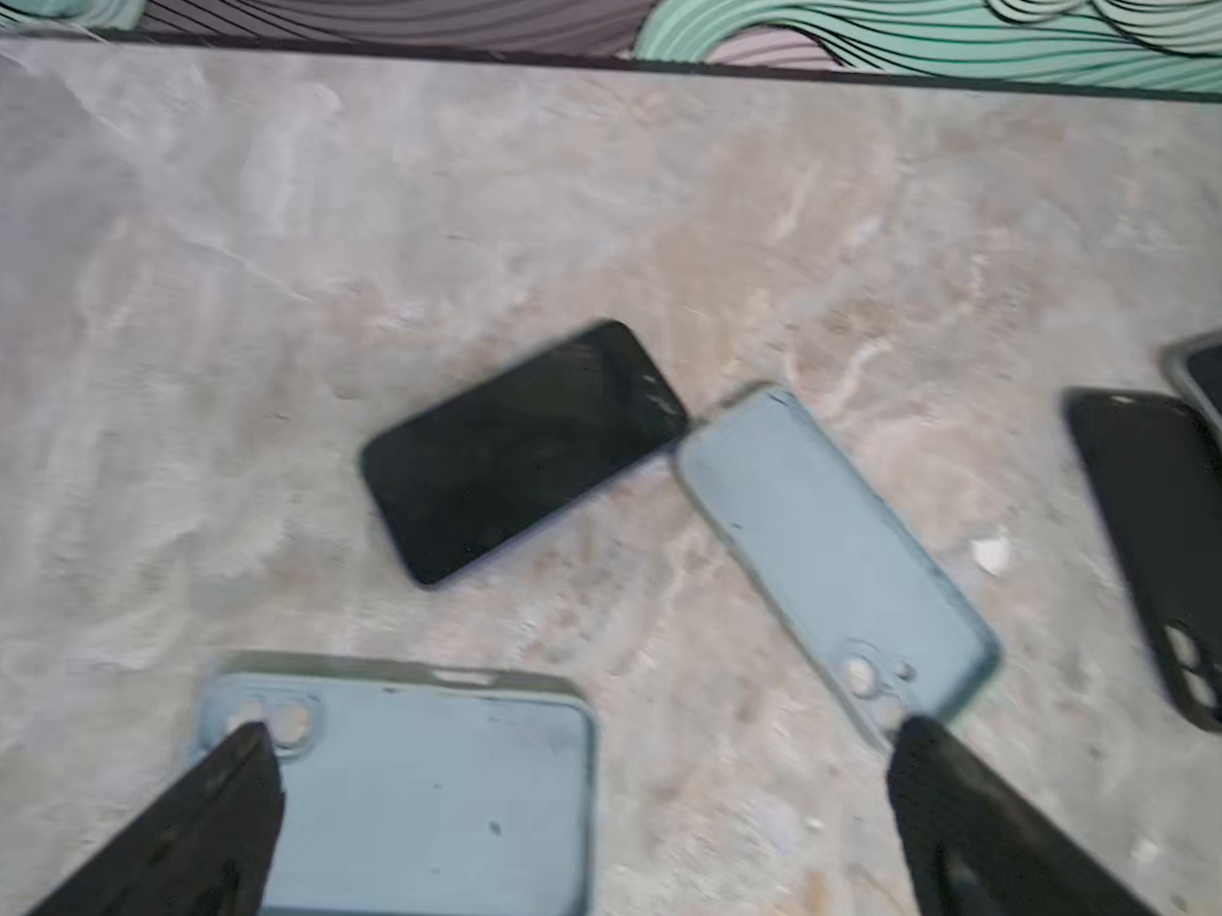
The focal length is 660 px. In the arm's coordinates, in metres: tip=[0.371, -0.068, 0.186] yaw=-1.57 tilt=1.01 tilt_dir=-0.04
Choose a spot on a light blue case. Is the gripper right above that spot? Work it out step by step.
Light blue case: pixel (897, 641)
Spot straight below the gripper: (542, 783)
Offset right in the picture ~ 0.153 m
Offset up in the picture ~ 0.048 m
Picture right, in the arm's axes = (cos(yaw), sin(yaw)) = (cos(-1.57), sin(-1.57)) = (0.001, -1.000)
Picture up, in the arm's axes = (-sin(yaw), cos(yaw)) = (1.000, 0.001)
Move = offset right * picture right + offset up * picture up = 0.153 * (0.001, -1.000) + 0.048 * (1.000, 0.001) = (0.048, -0.153) m
New position = tip + move = (0.371, -0.068) + (0.048, -0.153) = (0.419, -0.221) m
Distance to move = sqrt(0.048**2 + (-0.153)**2) = 0.160 m
Lined up (within 0.02 m)? 0.160 >= 0.02, so no
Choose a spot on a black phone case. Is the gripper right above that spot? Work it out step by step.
Black phone case: pixel (1202, 572)
Spot straight below the gripper: (542, 783)
Offset right in the picture ~ 0.312 m
Offset up in the picture ~ 0.079 m
Picture right, in the arm's axes = (cos(yaw), sin(yaw)) = (cos(-1.57), sin(-1.57)) = (0.001, -1.000)
Picture up, in the arm's axes = (-sin(yaw), cos(yaw)) = (1.000, 0.001)
Move = offset right * picture right + offset up * picture up = 0.312 * (0.001, -1.000) + 0.079 * (1.000, 0.001) = (0.079, -0.312) m
New position = tip + move = (0.371, -0.068) + (0.079, -0.312) = (0.450, -0.380) m
Distance to move = sqrt(0.079**2 + (-0.312)**2) = 0.322 m
Lined up (within 0.02 m)? 0.322 >= 0.02, so no
